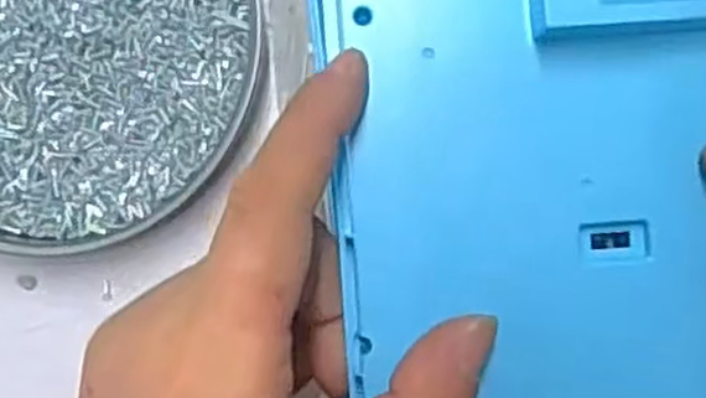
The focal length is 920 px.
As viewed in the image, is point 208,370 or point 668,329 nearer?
point 208,370

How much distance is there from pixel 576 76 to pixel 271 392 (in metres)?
0.105

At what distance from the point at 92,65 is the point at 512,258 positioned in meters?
0.162

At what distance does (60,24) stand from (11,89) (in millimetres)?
27

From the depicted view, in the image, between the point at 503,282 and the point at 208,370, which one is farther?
the point at 503,282

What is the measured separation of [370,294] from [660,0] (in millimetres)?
98

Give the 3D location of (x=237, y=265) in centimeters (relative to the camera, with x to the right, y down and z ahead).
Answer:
(-2.5, 1.4, 19.7)

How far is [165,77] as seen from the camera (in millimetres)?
302

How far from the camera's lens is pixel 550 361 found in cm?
23.0

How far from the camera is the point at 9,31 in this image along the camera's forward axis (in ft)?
1.015

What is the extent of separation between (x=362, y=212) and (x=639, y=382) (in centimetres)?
8.2

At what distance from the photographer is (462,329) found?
21.2 centimetres

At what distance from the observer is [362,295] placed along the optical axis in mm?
227

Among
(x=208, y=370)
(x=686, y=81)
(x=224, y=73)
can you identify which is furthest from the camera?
(x=224, y=73)

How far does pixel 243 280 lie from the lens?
0.641 feet

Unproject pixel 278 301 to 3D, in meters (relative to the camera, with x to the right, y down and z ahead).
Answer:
(-0.016, 0.022, 0.198)

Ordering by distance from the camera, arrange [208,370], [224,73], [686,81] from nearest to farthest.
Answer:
[208,370] → [686,81] → [224,73]

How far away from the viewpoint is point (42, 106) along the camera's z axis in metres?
0.307

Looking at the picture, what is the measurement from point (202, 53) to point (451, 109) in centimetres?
10.7

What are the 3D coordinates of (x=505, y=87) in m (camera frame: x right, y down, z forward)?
(0.038, -0.028, 0.224)

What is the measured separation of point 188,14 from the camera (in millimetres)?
300

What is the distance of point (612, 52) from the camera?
0.222 m

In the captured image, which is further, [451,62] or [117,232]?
[117,232]
